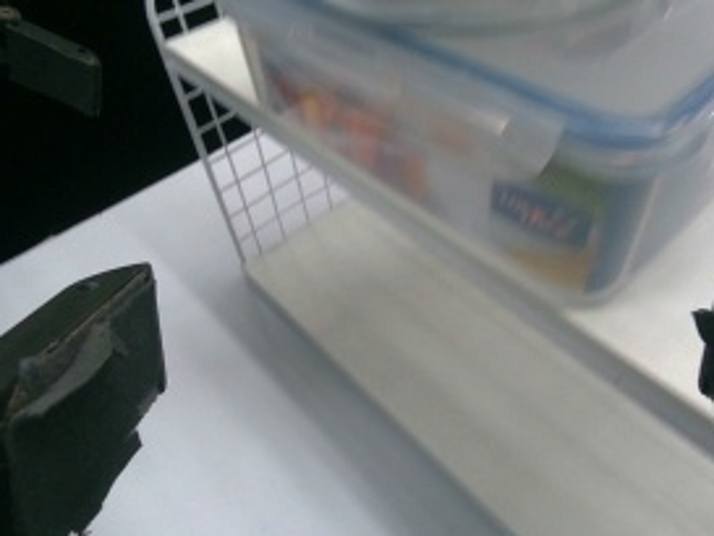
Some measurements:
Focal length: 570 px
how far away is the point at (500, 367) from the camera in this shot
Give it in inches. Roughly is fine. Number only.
15

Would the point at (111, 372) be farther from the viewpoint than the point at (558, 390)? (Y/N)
N

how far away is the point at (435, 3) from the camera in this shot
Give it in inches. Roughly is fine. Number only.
7

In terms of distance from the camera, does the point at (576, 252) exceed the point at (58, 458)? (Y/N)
Y

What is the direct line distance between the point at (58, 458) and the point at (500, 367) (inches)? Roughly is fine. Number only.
13

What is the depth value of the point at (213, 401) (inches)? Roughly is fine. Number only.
16

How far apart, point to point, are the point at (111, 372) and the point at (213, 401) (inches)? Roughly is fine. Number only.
14

